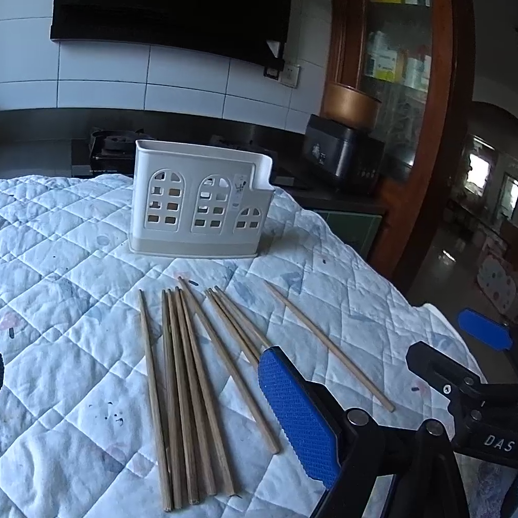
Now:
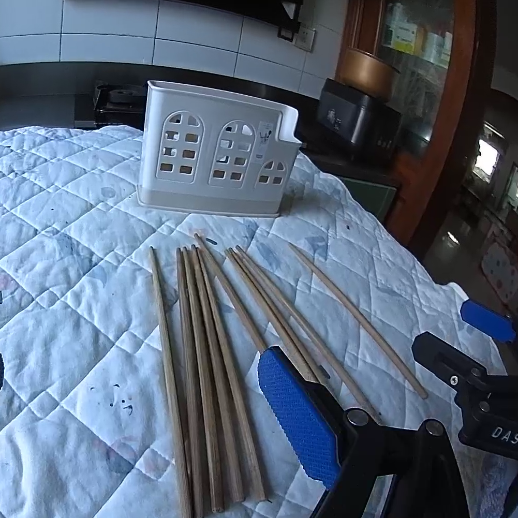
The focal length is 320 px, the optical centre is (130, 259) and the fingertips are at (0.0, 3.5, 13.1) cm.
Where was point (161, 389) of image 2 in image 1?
[147, 406]
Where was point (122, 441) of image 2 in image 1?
[115, 446]
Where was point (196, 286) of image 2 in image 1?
[177, 322]
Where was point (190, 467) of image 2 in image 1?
[170, 467]
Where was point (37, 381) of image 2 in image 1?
[44, 400]
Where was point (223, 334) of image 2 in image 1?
[199, 361]
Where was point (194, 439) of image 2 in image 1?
[174, 445]
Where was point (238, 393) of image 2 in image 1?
[211, 409]
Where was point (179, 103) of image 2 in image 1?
[163, 162]
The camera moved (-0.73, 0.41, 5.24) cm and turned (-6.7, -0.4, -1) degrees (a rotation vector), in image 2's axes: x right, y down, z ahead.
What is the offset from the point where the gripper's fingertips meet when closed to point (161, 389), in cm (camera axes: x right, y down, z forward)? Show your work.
In image 1: (147, 406)
Lens distortion: too large to triangulate
Estimated depth: about 19.9 cm
Right of the camera: about 2.1 cm
Down from the camera: about 8.6 cm
Offset = (right, down, depth) - fingertips = (2.1, 8.6, 19.9) - (0.0, 3.5, 13.1) = (2.1, 5.1, 6.8) cm
Between the fingers? no
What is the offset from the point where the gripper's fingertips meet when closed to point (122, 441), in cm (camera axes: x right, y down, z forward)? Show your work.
In image 1: (115, 446)
Lens distortion: too large to triangulate
Estimated depth: about 17.0 cm
Right of the camera: about -0.5 cm
Down from the camera: about 10.9 cm
Offset = (right, down, depth) - fingertips = (-0.5, 10.9, 17.0) - (0.0, 3.5, 13.1) = (-0.5, 7.4, 3.9) cm
Between the fingers? no
